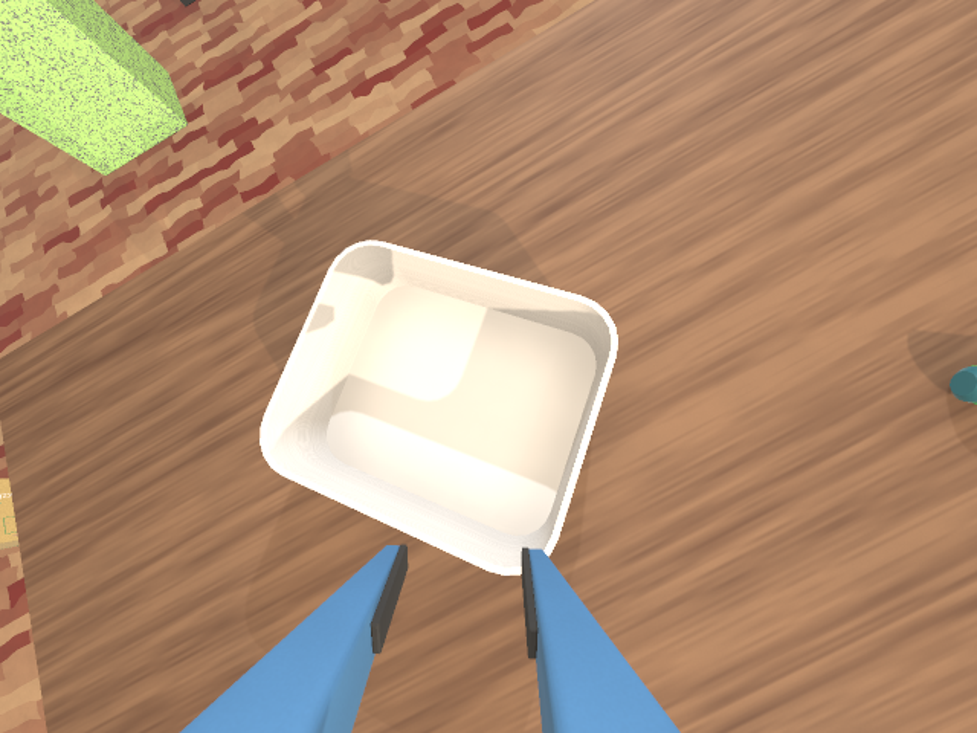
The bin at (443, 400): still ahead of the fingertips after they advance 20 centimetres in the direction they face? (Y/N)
N
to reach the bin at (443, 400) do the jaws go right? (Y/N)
N
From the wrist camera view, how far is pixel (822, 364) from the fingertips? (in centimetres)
23.5 centimetres
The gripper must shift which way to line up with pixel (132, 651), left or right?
Left
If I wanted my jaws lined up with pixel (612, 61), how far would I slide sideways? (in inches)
Right by 3.8 inches
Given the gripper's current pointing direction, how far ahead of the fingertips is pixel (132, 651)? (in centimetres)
9.1 centimetres
